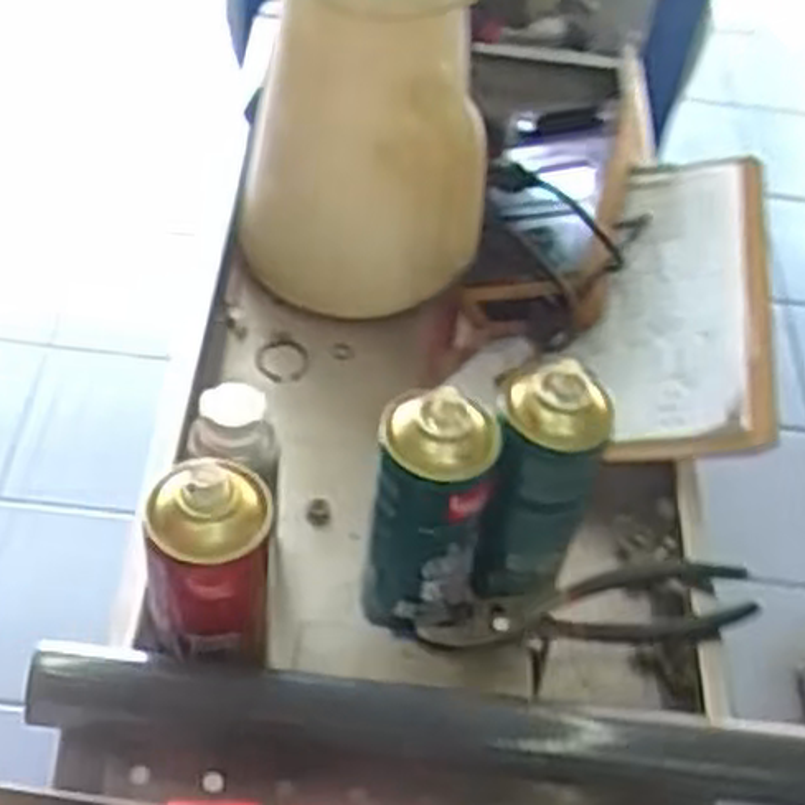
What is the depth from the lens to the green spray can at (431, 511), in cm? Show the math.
Edges: (434, 387), (408, 632)
Actual size across the view ≈ 13.8 cm
Apparent size = sqrt((434 - 408)^2 + (632 - 387)^2) = 246 px
Focal length ≈ 1210 px
Distance from the camera = focal length * actual size / apparent size = 1210 * 13.8 / 246 = 67.9 cm
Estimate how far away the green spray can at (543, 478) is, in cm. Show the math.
Edges: (565, 357), (528, 595)
Actual size across the view ≈ 13.7 cm
Apparent size = sqrt((565 - 528)^2 + (595 - 357)^2) = 241 px
Distance from the camera = focal length * actual size / apparent size = 1210 * 13.7 / 241 = 68.8 cm
